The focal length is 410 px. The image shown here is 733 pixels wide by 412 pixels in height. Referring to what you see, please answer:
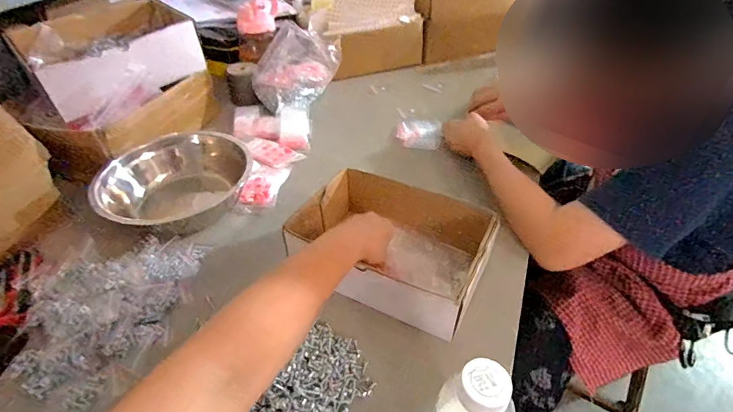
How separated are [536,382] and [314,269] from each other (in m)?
0.557

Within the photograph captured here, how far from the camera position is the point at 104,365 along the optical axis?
0.514 m

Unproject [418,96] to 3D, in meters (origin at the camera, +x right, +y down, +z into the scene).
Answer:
(0.142, -0.298, 1.125)

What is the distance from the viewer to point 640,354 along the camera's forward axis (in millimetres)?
772

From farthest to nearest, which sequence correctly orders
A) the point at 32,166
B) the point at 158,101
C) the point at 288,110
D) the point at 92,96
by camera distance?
1. the point at 288,110
2. the point at 158,101
3. the point at 92,96
4. the point at 32,166

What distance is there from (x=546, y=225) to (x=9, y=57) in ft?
3.569

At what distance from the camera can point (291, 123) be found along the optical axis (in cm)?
91.0

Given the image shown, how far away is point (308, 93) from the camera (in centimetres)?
99.5

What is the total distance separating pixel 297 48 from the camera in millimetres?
982

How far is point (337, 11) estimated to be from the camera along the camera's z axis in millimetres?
1046

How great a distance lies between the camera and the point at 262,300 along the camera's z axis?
1.165 ft

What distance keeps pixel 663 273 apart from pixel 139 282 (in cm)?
88.7

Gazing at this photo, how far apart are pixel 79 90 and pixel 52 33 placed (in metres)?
0.222

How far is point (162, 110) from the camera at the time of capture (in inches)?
32.48

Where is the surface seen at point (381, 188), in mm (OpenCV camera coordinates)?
(24, -28, 666)

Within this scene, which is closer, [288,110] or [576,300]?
[576,300]

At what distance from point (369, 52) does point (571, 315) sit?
78.0 cm

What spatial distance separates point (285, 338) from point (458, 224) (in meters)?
0.347

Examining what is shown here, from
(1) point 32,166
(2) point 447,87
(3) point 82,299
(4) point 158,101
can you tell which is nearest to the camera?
(3) point 82,299

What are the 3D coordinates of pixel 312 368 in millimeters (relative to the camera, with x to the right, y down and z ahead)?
(-61, 183, 467)

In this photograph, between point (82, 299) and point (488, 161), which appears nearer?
point (82, 299)

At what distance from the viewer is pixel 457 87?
111.7cm

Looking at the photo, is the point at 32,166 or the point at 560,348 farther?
the point at 560,348
